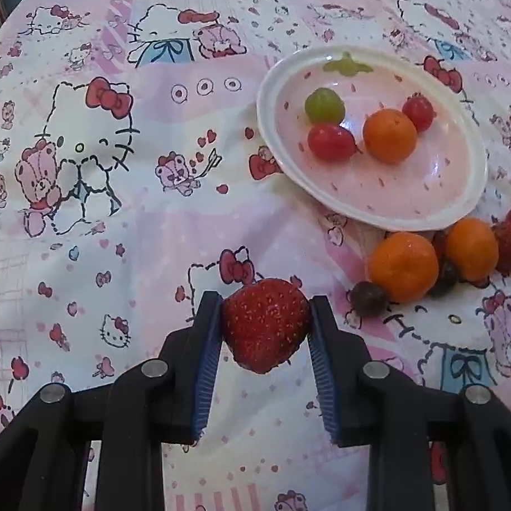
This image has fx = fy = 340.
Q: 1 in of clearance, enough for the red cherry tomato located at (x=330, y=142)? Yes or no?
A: No
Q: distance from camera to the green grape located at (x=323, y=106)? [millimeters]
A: The camera is 258 mm from the green grape located at (x=323, y=106).
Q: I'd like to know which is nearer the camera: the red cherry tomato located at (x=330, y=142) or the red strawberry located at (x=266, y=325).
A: That would be the red strawberry.
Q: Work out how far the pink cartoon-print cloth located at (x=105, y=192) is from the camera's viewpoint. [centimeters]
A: 22.2 cm, roughly.
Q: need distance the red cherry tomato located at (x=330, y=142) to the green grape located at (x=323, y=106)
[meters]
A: 0.035 m
